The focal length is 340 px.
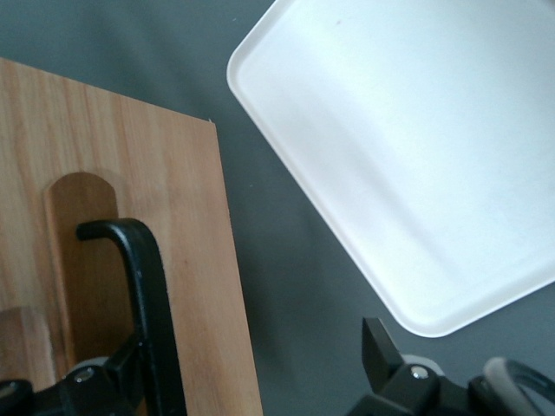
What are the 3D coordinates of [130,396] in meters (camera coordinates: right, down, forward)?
(-0.050, 0.062, 0.109)

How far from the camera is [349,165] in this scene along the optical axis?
0.353 meters

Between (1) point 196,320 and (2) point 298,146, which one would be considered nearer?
(1) point 196,320

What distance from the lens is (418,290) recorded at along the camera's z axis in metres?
0.329

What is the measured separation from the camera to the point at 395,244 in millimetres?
336

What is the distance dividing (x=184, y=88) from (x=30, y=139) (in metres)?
0.334

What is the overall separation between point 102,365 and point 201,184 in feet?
0.422

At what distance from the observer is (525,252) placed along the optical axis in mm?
287

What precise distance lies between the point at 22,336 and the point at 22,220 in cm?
4.4

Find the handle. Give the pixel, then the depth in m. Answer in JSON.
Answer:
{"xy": [143, 287], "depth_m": 0.121}

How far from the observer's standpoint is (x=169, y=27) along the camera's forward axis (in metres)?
0.450

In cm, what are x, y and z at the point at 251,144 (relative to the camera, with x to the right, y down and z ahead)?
(-3.7, -7.8, 40.4)

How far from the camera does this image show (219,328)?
0.647 ft

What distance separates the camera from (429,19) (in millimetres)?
310

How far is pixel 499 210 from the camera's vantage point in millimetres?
294

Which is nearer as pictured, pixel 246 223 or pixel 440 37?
pixel 440 37

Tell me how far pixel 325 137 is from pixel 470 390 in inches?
11.81

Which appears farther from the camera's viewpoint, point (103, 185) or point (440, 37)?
point (440, 37)
